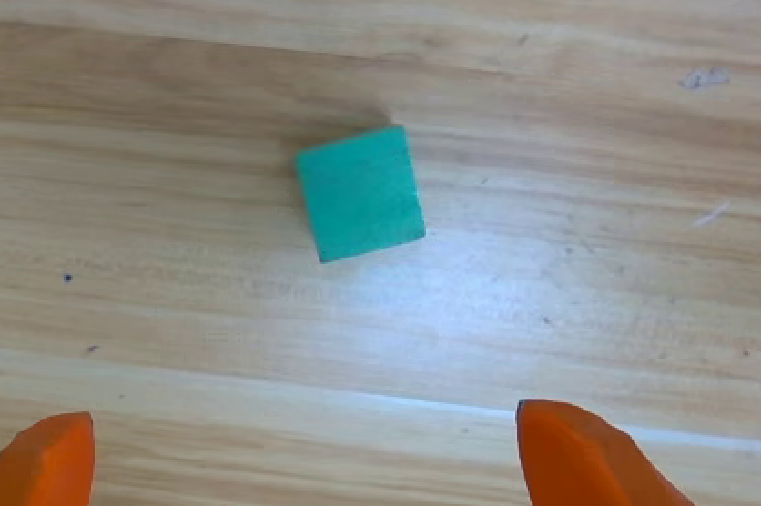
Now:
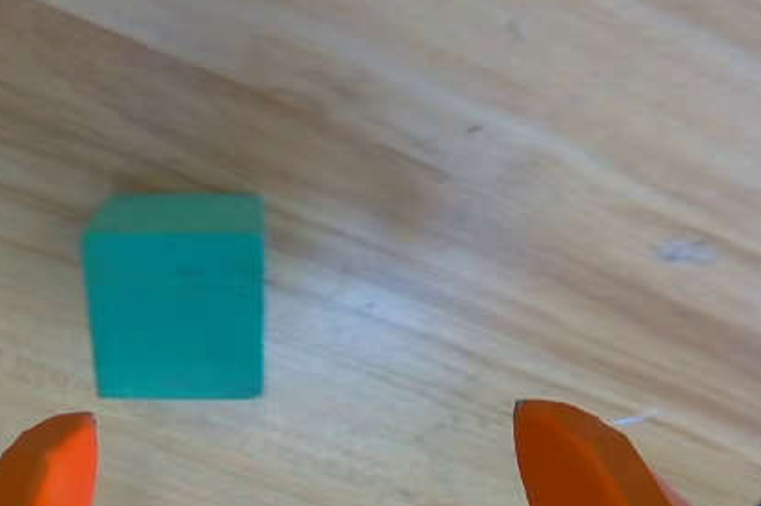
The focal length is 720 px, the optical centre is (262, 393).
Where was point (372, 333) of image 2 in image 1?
[489, 201]
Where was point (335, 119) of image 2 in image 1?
[429, 61]
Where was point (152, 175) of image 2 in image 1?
[319, 131]
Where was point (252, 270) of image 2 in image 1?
[400, 150]
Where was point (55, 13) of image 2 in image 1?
[245, 48]
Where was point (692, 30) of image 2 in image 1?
out of view
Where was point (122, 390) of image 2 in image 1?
[335, 252]
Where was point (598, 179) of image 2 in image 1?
[620, 47]
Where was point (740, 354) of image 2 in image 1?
out of view
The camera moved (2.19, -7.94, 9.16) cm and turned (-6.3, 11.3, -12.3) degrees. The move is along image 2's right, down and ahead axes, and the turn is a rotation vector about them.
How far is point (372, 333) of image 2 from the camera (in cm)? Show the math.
In image 1: (489, 201)
Lens distortion: small
Without the rotation = (489, 201) rotated by (6.3, -11.3, 12.3) degrees = (389, 163)
Parallax in y = 163 - 333 = -170 px
Pixels from centre = 163 - 393 = -230 px
Depth = (focal length × move down - pixels from centre × move ahead) / parallax = (720 × (-7.94) - (-230) × 9.16) / (-170) = (-5716.8 - (-2106.8)) / (-170) = -3610 / (-170) = 21.2 cm
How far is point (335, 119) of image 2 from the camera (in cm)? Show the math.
In image 1: (429, 61)
Lens distortion: small
Without the rotation = (429, 61) rotated by (6.3, -11.3, 12.3) degrees = (366, 4)
Parallax in y = 4 - 119 = -115 px
Pixels from centre = 4 - 393 = -389 px
Depth = (focal length × move down - pixels from centre × move ahead) / parallax = (720 × (-7.94) - (-389) × 9.16) / (-115) = (-5716.8 - (-3563.24)) / (-115) = -2153.56 / (-115) = 18.7 cm
